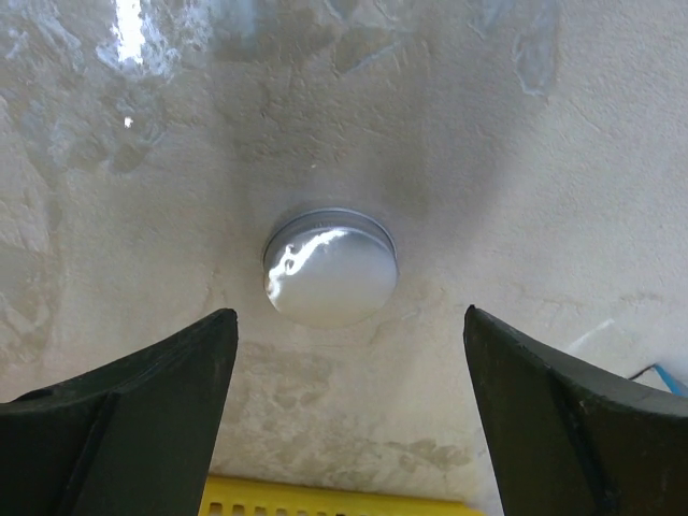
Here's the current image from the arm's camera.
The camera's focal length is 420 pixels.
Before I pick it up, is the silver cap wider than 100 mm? no
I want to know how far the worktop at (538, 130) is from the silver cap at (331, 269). That's roughly 89 mm.
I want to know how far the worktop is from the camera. The worktop sits about 145 mm away.
